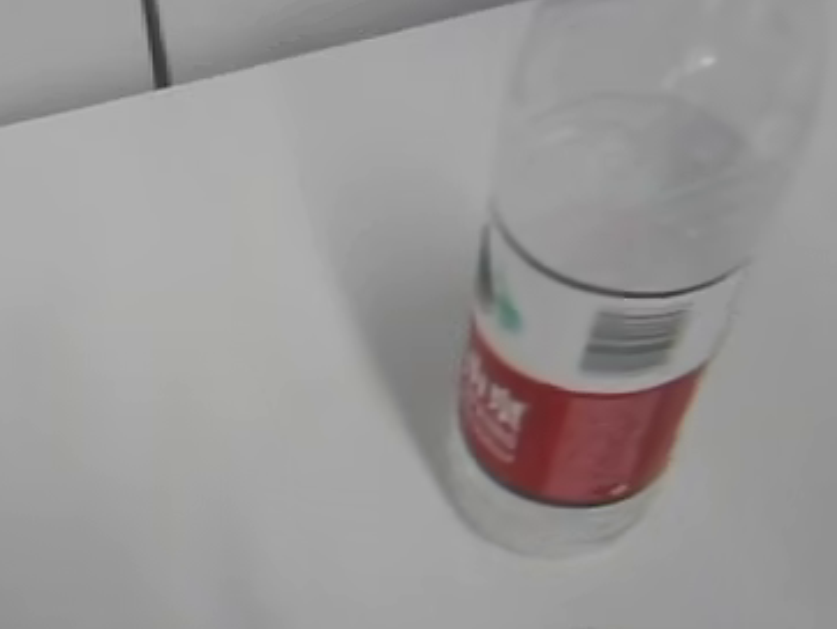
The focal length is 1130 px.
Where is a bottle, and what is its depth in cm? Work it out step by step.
Location: (662, 95)
Edges: (498, 157), (759, 237)
Apparent size = √((759 - 498)² + (237 - 157)²) = 273 px
Physical size ≈ 5.7 cm
Distance from the camera = focal length · physical size / apparent size = 1130 · 5.7 / 273 = 23.6 cm
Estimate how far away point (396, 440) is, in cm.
37.4
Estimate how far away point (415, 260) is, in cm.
42.6
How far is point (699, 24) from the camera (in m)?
0.213
